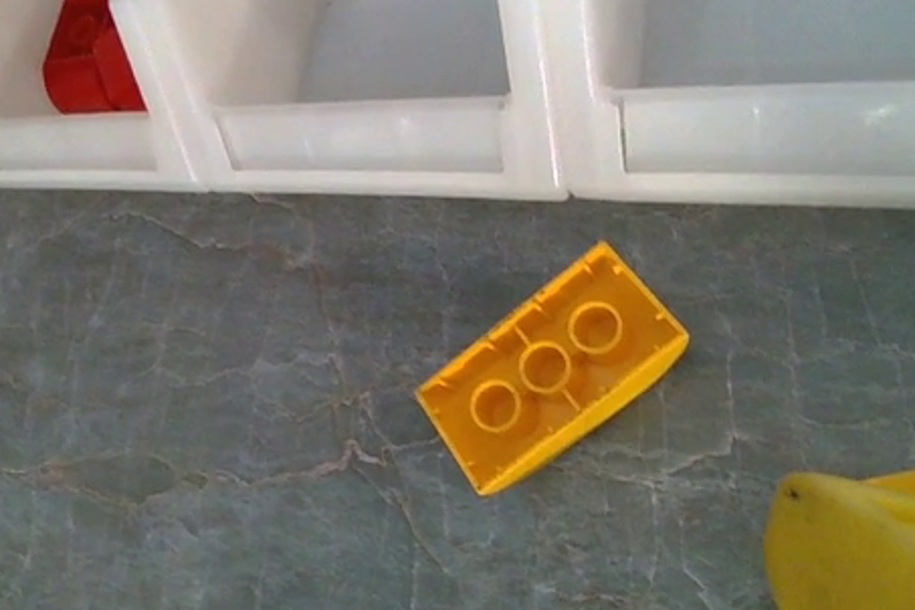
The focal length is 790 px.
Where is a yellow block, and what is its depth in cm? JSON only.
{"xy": [590, 342], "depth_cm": 19.8}
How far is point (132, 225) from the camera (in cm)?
31.3
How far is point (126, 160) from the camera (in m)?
0.274
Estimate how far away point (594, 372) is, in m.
0.196
